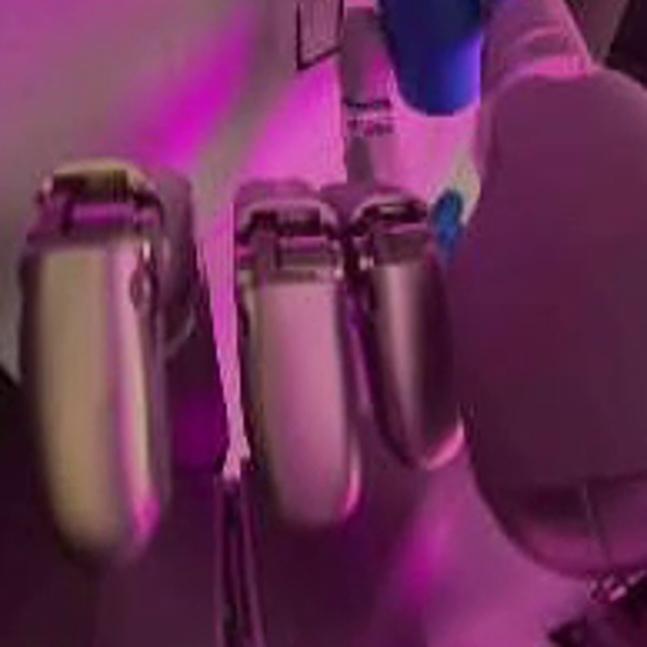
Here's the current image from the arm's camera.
distance from camera to point (191, 71) ... 0.12 metres
point (211, 148) to point (225, 265) dist ... 0.05 metres
camera depth of point (251, 18) ... 0.12 metres
camera proximity point (175, 1) vs point (211, 148) ... point (175, 1)
farther object (point (278, 111) | point (225, 265)) ... point (225, 265)
point (238, 125) range from camera ... 0.15 metres
